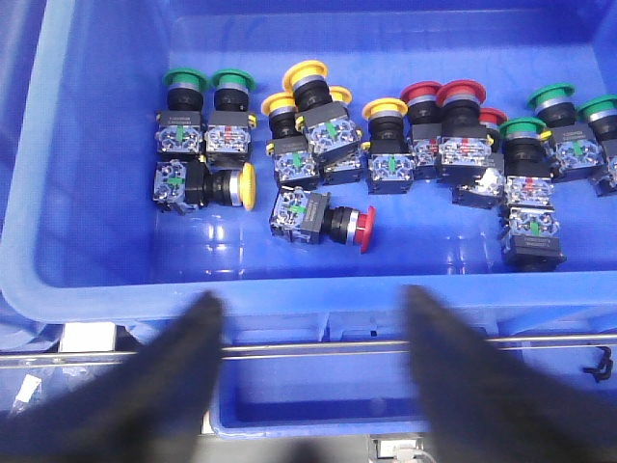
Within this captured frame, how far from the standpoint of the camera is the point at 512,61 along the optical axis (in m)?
0.444

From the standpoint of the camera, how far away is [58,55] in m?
0.251

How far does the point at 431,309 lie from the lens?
103mm

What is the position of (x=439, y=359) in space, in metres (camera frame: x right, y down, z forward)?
(0.025, 0.029, 0.093)

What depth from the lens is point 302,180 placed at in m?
0.369

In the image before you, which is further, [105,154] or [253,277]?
[253,277]

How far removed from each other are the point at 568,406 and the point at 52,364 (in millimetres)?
347

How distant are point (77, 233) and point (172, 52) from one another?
244 mm

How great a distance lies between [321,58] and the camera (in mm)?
444

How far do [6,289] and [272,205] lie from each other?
0.687ft

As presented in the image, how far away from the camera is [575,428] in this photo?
0.209ft

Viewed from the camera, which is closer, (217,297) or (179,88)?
(217,297)

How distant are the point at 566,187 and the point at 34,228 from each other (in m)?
0.383

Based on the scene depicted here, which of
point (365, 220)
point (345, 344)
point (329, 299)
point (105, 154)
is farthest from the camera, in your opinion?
point (365, 220)

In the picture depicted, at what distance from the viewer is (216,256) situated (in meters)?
0.371

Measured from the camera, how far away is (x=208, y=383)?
102 mm

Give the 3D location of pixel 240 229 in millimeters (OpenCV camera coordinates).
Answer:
(-55, 15, 378)

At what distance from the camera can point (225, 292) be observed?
8.13 inches

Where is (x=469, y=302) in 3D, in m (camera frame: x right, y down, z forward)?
(0.070, 0.040, 0.207)

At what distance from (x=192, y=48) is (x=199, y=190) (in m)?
0.160

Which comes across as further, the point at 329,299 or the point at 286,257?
the point at 286,257

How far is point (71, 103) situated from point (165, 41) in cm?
19.6

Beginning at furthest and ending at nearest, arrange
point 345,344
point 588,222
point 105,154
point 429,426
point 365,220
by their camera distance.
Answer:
point 588,222 → point 365,220 → point 345,344 → point 105,154 → point 429,426
